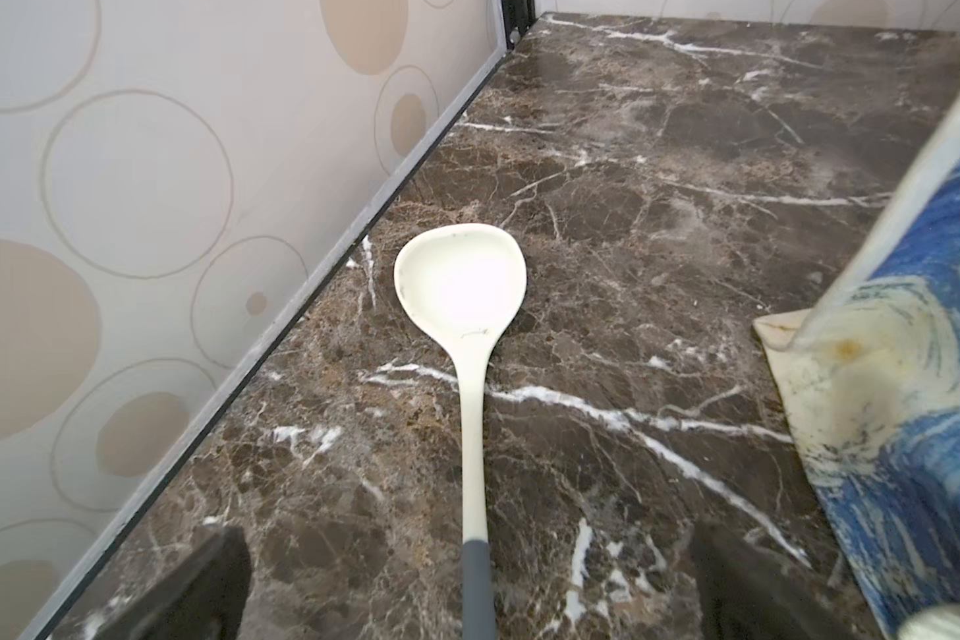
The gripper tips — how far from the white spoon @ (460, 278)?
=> Approximately 18.6 cm.
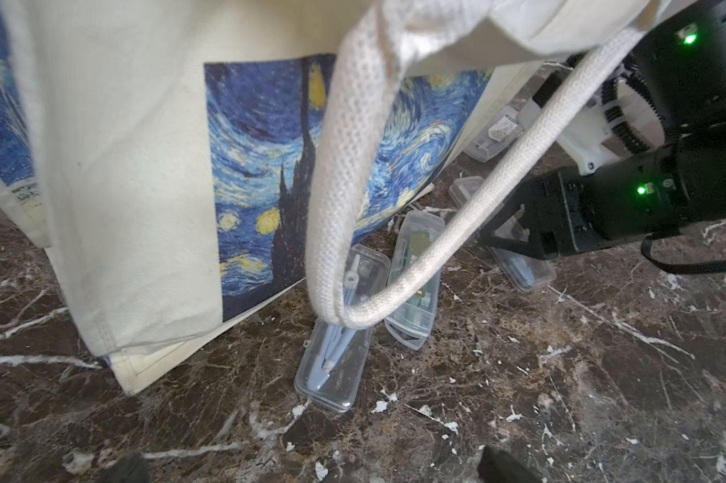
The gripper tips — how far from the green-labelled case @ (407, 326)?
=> Approximately 21.1 cm.
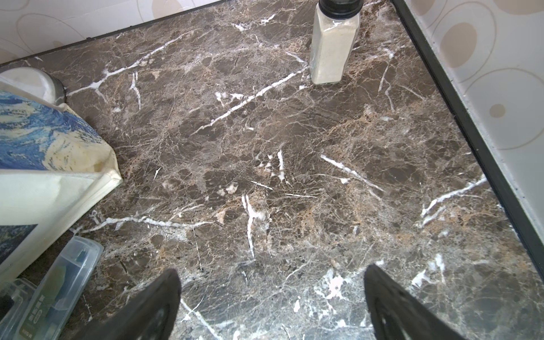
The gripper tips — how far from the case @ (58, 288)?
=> Approximately 28.5 cm.
